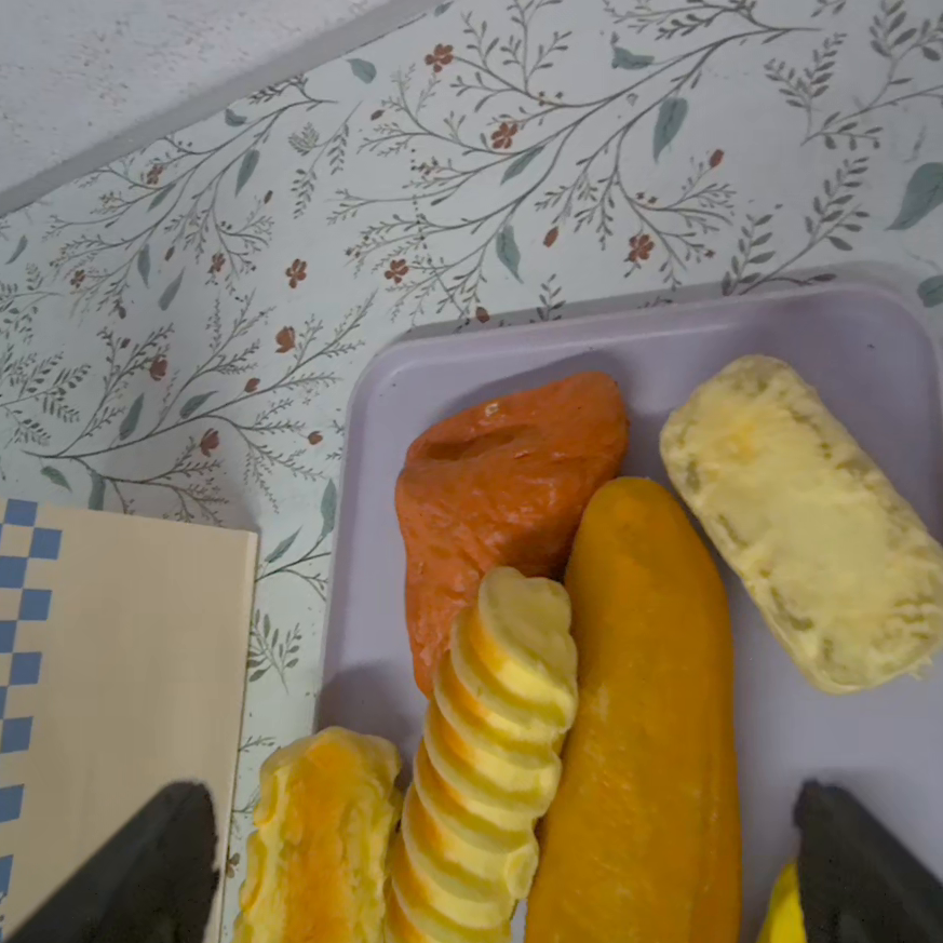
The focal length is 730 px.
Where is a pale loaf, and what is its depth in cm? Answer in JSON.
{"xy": [812, 526], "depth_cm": 23.5}
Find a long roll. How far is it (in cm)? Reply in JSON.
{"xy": [645, 704], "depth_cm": 24.0}
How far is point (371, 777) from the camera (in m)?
0.300
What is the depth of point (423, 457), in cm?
33.1
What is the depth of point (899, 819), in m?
0.244
